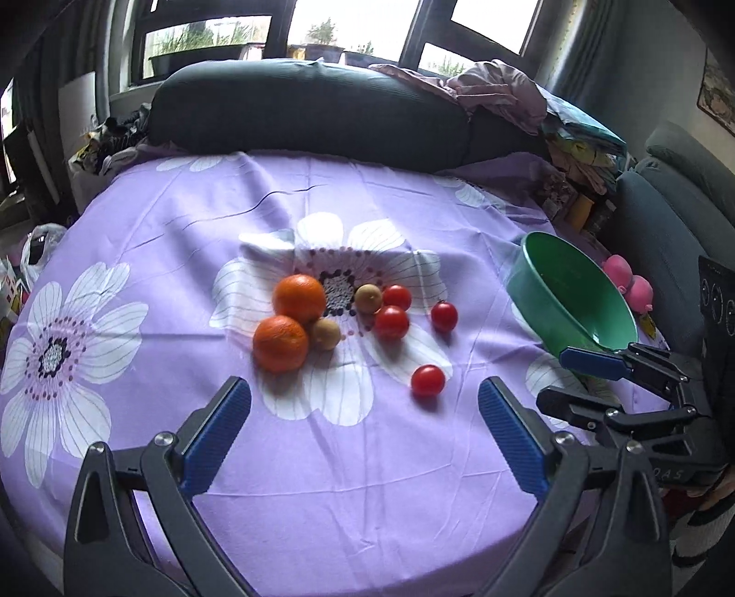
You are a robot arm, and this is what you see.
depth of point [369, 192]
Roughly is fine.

Estimated at 42 cm.

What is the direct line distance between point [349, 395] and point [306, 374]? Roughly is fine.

That's roughly 4 cm.

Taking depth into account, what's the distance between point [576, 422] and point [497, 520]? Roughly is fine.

It's about 9 cm.

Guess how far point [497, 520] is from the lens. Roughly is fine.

13 cm.

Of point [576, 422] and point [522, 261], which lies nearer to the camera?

point [576, 422]

